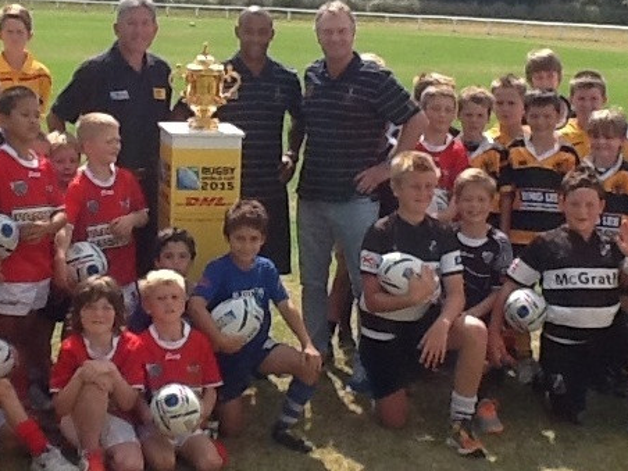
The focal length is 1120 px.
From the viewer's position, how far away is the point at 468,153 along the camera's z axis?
24.4ft

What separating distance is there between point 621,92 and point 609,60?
8.98 m

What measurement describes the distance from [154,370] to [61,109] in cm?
228

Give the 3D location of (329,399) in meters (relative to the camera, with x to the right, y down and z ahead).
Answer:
(0.10, 1.01, 6.92)

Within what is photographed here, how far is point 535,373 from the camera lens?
7.26 m

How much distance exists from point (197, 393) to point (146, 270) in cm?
159

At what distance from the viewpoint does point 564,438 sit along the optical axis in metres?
6.44

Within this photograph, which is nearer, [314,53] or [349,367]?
[349,367]

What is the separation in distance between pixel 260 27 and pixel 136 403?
2.64 metres

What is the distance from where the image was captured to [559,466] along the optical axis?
19.8 feet

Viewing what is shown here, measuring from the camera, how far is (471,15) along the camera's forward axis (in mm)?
59836

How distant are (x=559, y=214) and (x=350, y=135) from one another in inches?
55.4

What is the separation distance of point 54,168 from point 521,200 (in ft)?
9.63

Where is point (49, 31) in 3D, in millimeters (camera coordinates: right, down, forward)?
(-9403, -7262, 39323)

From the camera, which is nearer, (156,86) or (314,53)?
(156,86)

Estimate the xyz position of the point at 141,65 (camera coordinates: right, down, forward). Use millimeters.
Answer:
(-1120, -1098, 7205)

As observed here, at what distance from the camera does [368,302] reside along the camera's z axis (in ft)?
21.2

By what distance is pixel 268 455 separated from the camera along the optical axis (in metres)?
6.03

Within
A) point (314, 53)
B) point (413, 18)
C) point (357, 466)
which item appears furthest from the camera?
point (413, 18)

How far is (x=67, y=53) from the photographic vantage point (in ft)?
98.3

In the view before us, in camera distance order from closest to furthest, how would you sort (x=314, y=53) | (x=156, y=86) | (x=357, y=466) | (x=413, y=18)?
(x=357, y=466) → (x=156, y=86) → (x=314, y=53) → (x=413, y=18)

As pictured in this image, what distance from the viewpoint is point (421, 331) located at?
6.52 meters

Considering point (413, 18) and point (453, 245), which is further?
point (413, 18)
